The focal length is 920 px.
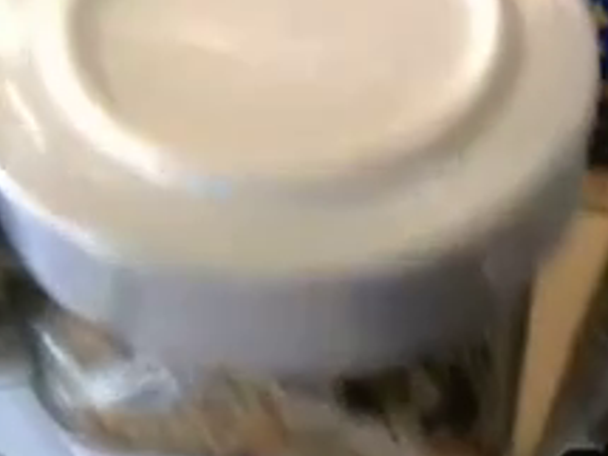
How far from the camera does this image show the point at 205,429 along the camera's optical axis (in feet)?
0.254

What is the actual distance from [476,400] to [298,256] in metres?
0.026

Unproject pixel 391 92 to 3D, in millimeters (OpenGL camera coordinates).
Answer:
(6, 9, -64)

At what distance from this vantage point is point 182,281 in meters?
0.061

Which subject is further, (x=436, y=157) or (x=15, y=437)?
(x=15, y=437)

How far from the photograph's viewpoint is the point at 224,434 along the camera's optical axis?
7.7cm

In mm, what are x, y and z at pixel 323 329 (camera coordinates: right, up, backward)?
(1, -7, -64)

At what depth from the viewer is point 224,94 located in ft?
0.211

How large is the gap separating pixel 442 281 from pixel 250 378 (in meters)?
0.020

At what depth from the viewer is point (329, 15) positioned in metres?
0.068

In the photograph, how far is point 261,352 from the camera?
66 mm

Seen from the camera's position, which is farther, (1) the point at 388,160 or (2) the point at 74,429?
(2) the point at 74,429

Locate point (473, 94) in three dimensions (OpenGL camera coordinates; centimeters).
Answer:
(1.2, 0.9, -6.3)

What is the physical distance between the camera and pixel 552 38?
68mm

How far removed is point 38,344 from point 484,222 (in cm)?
4.2

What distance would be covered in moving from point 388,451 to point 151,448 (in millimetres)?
20

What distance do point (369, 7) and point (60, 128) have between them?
2.3 centimetres

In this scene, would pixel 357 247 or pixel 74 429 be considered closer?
pixel 357 247

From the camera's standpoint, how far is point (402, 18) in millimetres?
68

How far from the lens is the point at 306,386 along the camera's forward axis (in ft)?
0.240

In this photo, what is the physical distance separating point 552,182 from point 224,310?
0.080ft
